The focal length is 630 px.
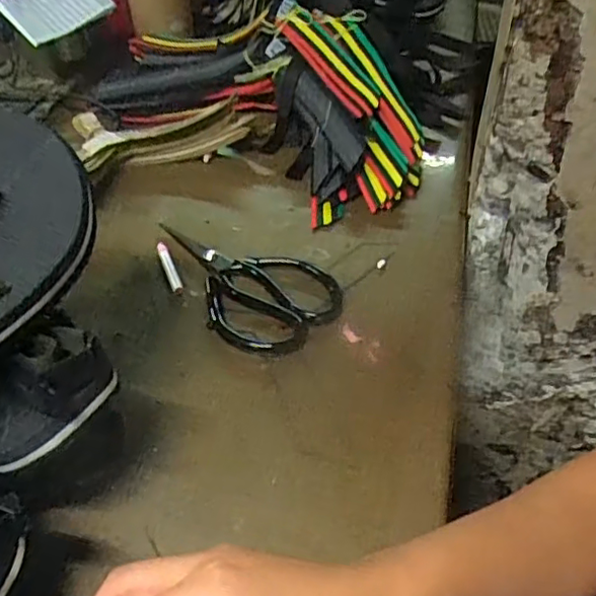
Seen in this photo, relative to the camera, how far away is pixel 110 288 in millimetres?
523

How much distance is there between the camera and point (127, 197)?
0.612m

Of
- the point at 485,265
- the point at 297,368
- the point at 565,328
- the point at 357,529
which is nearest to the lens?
the point at 357,529

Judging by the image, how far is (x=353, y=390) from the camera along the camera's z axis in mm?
446

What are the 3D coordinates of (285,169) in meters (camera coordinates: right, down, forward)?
(-0.012, -0.130, 0.639)

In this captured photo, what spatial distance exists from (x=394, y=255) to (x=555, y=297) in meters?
0.138

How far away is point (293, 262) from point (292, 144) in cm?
19.0

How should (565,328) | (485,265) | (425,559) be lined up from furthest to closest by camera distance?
(485,265) > (565,328) > (425,559)

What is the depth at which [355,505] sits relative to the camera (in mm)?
384

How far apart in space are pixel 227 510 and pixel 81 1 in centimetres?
61.2

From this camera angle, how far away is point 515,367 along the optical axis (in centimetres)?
57.7

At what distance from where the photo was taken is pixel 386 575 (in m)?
0.272

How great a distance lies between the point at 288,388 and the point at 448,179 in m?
0.302

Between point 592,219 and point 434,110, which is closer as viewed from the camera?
point 592,219

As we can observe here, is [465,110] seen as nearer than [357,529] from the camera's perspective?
No

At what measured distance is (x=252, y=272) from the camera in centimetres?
52.6

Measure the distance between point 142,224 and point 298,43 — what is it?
0.262 meters

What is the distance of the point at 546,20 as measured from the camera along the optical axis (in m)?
0.371

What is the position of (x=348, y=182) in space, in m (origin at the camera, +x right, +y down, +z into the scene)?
(0.048, -0.109, 0.594)

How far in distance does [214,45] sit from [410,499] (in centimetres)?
55.3

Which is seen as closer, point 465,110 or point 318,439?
point 318,439

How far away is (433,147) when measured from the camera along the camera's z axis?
65.5 cm

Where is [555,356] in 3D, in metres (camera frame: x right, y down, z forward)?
(0.232, 0.052, 0.551)
